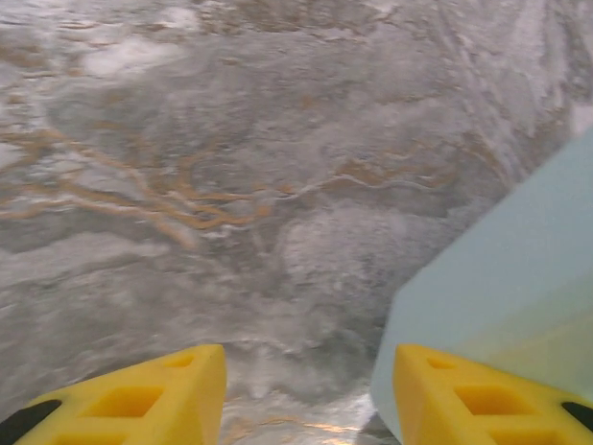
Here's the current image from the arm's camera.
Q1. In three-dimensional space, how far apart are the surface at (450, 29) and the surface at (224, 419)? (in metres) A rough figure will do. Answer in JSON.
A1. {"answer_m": 0.28}

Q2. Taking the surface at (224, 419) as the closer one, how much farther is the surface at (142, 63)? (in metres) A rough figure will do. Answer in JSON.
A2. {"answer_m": 0.03}

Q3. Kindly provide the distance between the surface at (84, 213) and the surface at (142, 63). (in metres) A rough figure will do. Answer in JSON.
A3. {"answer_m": 0.07}

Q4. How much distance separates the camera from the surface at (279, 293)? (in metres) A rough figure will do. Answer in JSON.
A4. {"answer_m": 0.15}

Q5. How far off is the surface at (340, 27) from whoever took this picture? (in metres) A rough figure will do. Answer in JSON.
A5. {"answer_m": 0.21}

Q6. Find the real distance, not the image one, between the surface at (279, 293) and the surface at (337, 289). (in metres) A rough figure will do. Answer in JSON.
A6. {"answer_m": 0.03}

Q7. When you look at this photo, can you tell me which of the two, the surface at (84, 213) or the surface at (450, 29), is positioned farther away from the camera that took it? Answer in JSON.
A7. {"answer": "surface at (450, 29)"}

